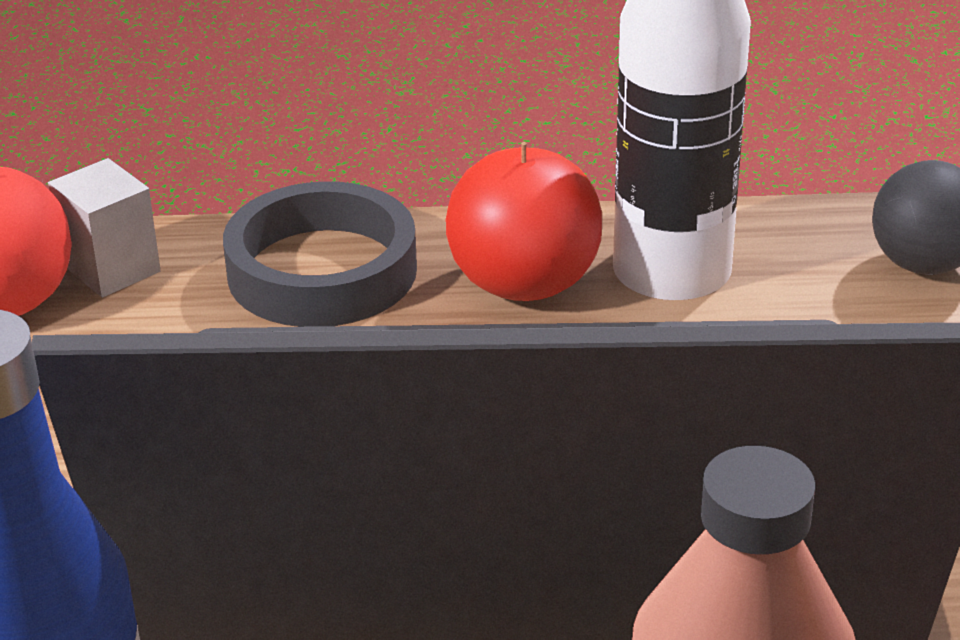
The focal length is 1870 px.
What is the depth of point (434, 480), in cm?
63.2
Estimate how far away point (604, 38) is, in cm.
269.4
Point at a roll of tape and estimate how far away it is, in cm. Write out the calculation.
Position in the image: (326, 290)
Opposite edges: (225, 259), (415, 248)
Apparent size = sqrt((415 - 225)**2 + (259 - 248)**2) = 190 px
True size ~ 9.3 cm
Depth = focal length * true size / apparent size = 1870 * 9.3 / 190 = 91.5 cm
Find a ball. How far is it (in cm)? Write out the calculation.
Position in the image: (920, 217)
Opposite edges: (916, 162), (916, 272)
Apparent size = 272 - 162 = 110 px
True size ~ 5.4 cm
Depth = focal length * true size / apparent size = 1870 * 5.4 / 110 = 91.8 cm
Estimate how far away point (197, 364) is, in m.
0.58
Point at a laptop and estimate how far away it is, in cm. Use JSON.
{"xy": [496, 469], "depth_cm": 62.7}
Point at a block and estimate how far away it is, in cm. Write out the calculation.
Position in the image: (108, 226)
Opposite edges: (93, 164), (122, 288)
Apparent size = sqrt((122 - 93)**2 + (288 - 164)**2) = 127 px
True size ~ 6.4 cm
Depth = focal length * true size / apparent size = 1870 * 6.4 / 127 = 94.2 cm
